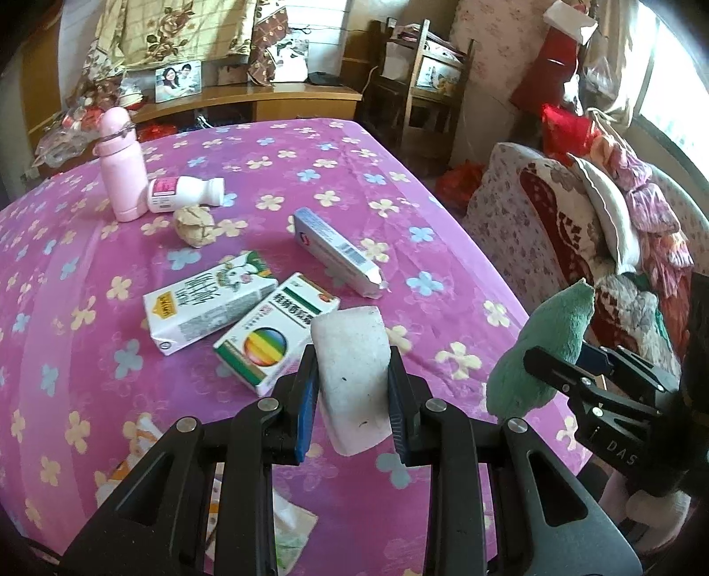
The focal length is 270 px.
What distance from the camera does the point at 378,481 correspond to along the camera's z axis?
16.9 centimetres

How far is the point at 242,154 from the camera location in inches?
17.58

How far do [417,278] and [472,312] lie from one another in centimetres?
7.5

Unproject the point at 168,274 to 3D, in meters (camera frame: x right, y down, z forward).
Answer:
(-0.201, -0.017, 0.253)

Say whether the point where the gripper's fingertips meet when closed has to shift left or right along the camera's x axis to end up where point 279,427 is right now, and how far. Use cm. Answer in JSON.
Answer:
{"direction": "left", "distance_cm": 2.1}

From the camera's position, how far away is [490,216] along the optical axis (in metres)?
0.92

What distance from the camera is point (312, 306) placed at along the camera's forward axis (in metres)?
0.23

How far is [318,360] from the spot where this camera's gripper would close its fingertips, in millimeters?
34

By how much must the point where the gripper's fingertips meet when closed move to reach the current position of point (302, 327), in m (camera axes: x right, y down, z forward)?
(-0.039, -0.005, 0.084)

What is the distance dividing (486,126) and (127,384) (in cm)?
183.4

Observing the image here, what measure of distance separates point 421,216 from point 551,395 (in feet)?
1.04

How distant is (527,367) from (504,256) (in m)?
0.89

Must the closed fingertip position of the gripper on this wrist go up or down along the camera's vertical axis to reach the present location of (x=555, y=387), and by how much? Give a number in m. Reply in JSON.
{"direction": "down", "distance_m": 0.023}

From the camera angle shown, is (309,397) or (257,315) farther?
(257,315)

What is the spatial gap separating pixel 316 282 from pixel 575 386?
245 mm

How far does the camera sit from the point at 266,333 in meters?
0.20

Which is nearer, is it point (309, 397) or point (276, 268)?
point (309, 397)

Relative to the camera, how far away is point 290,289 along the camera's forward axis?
9.29 inches

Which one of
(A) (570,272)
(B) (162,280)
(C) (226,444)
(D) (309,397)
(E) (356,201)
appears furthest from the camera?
(A) (570,272)

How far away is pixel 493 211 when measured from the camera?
0.90 metres

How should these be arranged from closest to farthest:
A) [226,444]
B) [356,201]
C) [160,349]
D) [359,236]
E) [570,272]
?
[226,444], [160,349], [359,236], [356,201], [570,272]

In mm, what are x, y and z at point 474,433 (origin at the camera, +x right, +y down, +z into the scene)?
(36, 42, 66)

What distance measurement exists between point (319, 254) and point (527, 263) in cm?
79.7

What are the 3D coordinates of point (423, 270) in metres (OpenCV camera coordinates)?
(0.087, -0.023, 0.320)

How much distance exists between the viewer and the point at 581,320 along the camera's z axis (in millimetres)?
134

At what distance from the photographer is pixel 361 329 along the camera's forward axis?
0.11 m

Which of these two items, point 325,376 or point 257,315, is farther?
point 257,315
